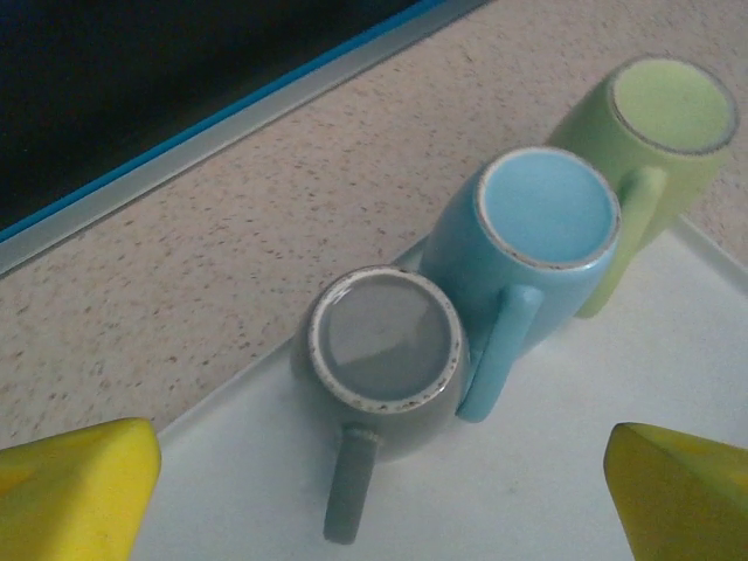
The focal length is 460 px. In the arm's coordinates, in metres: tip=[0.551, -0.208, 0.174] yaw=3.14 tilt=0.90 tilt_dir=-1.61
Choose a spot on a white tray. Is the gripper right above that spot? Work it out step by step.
White tray: at (507, 487)
Spot straight below the gripper: (371, 463)
Offset right in the picture ≈ 0.072 m
Offset up in the picture ≈ -0.008 m
Picture right, in the arm's axes = (cos(yaw), sin(yaw)) = (cos(3.14), sin(3.14)) = (-1.000, 0.002)
Picture up, in the arm's axes = (-sin(yaw), cos(yaw)) = (-0.002, -1.000)
Move = offset right × picture right + offset up × picture up = 0.072 × (-1.000, 0.002) + (-0.008) × (-0.002, -1.000) = (-0.072, 0.008) m
New position = tip + move = (0.551, -0.208) + (-0.072, 0.008) = (0.479, -0.200) m
Distance to move = √((-0.072)² + 0.008²) = 0.072 m
Lined up (within 0.02 m)? 0.072 ≥ 0.02, so no
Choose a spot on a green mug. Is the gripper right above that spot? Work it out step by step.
Green mug: at (656, 127)
Spot straight below the gripper: (371, 463)
Offset right in the picture ≈ 0.119 m
Offset up in the picture ≈ 0.131 m
Picture right, in the arm's axes = (cos(yaw), sin(yaw)) = (cos(3.14), sin(3.14)) = (-1.000, 0.002)
Picture up, in the arm's axes = (-sin(yaw), cos(yaw)) = (-0.002, -1.000)
Move = offset right × picture right + offset up × picture up = 0.119 × (-1.000, 0.002) + 0.131 × (-0.002, -1.000) = (-0.119, -0.131) m
New position = tip + move = (0.551, -0.208) + (-0.119, -0.131) = (0.432, -0.339) m
Distance to move = √((-0.119)² + (-0.131)²) = 0.177 m
Lined up (within 0.02 m)? 0.177 ≥ 0.02, so no
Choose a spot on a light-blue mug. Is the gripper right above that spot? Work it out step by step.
Light-blue mug: at (520, 246)
Spot straight below the gripper: (371, 463)
Offset right in the picture ≈ 0.054 m
Offset up in the picture ≈ 0.074 m
Picture right, in the arm's axes = (cos(yaw), sin(yaw)) = (cos(3.14), sin(3.14)) = (-1.000, 0.002)
Picture up, in the arm's axes = (-sin(yaw), cos(yaw)) = (-0.002, -1.000)
Move = offset right × picture right + offset up × picture up = 0.054 × (-1.000, 0.002) + 0.074 × (-0.002, -1.000) = (-0.054, -0.074) m
New position = tip + move = (0.551, -0.208) + (-0.054, -0.074) = (0.497, -0.282) m
Distance to move = √((-0.054)² + (-0.074)²) = 0.092 m
Lined up (within 0.02 m)? 0.092 ≥ 0.02, so no
